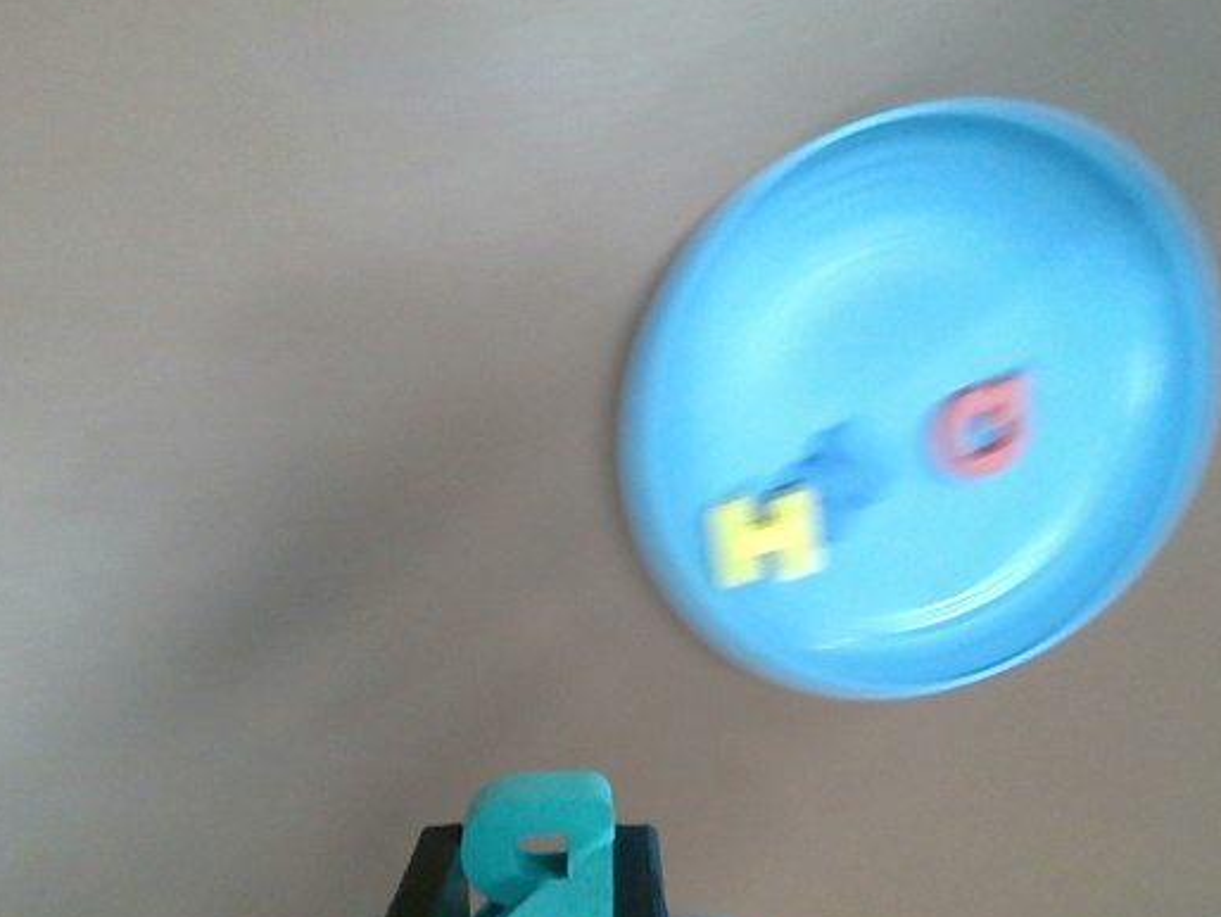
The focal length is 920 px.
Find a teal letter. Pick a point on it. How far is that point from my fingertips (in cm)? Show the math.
Where the fingertips would meet: pixel (538, 871), depth ≈ 16.4 cm
Teal letter: pixel (538, 875), depth ≈ 14.3 cm
Ahead = object depth - fingertip depth = 14.3 - 16.4 = -2.1 cm
Right of the fingertips ≈ 0.1 cm
Down from the fingertips ≈ -0.7 cm
Distance = √(ahead² + right² + down²) = √((-2.1)² + 0.1² + (-0.7)²) = 2.2 cm
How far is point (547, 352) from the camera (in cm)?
30.8
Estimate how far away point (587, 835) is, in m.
0.140
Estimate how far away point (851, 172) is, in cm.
28.5
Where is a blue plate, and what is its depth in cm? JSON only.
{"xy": [925, 390], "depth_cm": 31.8}
